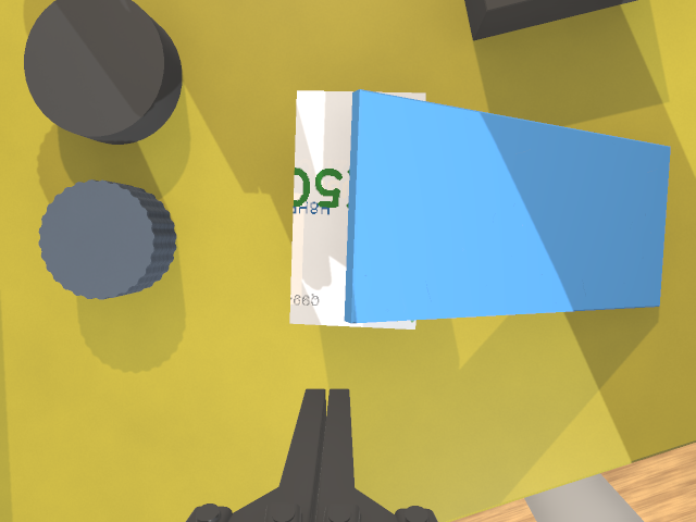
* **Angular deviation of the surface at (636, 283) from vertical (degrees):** 59
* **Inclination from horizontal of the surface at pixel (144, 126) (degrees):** 90
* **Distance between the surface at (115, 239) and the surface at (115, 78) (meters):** 0.06
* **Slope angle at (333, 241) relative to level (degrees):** 0
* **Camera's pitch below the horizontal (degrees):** 85
